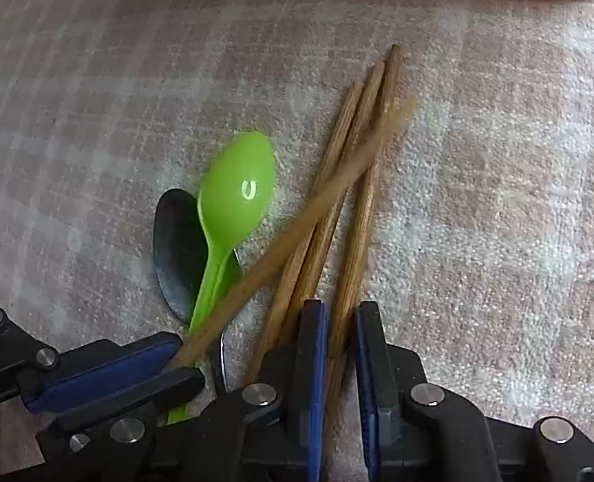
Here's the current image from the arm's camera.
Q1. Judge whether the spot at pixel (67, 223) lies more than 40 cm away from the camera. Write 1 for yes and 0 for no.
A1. 0

